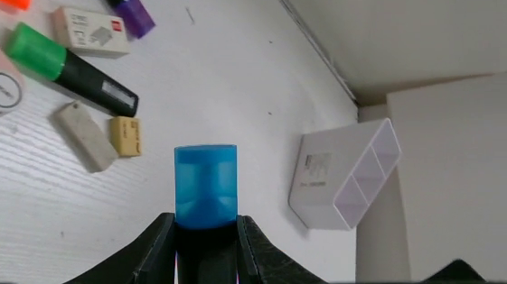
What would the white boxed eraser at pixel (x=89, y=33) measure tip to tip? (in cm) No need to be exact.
around 6 cm
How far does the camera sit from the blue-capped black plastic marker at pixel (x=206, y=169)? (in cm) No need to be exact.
around 14 cm
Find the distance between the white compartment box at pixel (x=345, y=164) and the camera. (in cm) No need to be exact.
around 51 cm
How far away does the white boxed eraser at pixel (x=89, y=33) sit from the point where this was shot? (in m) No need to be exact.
around 0.27 m
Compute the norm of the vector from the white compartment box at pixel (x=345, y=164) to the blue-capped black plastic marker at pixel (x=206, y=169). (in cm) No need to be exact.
around 42 cm
